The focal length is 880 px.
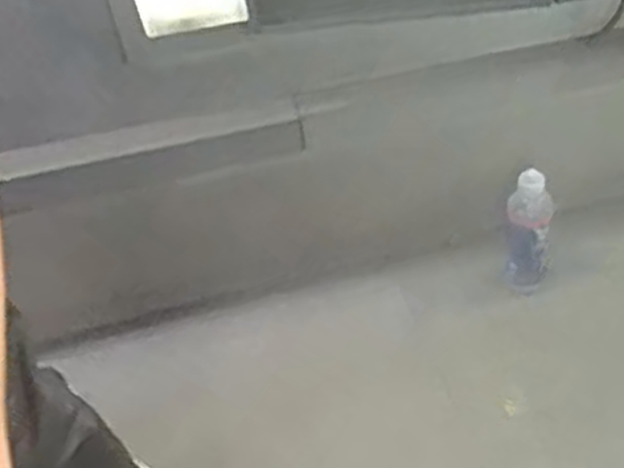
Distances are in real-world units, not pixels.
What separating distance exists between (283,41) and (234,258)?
0.32 meters

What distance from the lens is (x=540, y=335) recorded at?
120.4 centimetres

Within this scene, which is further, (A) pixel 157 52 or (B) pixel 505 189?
(B) pixel 505 189

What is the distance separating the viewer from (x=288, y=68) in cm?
106.4

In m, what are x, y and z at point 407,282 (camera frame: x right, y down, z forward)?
(0.140, 0.070, 1.273)

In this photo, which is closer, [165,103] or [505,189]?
[165,103]

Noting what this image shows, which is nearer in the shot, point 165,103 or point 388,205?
point 165,103

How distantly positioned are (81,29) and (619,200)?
2.431ft

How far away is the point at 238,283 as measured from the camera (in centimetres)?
124.7

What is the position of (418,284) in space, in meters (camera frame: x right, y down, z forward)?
(0.154, 0.073, 1.263)

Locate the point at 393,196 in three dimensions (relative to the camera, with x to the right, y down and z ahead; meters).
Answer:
(0.118, -0.053, 1.265)

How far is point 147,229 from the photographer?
1.23 metres

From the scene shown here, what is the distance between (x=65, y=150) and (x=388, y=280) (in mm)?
449

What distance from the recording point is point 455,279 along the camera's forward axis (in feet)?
4.12

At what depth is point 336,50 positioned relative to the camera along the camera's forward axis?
3.490 feet

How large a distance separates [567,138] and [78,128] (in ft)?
1.98

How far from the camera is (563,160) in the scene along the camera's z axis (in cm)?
117.9

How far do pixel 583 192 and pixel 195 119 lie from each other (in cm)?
55.1

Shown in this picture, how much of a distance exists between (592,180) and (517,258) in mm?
158

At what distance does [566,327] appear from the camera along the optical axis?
121.0 centimetres

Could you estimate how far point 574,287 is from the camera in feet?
4.06
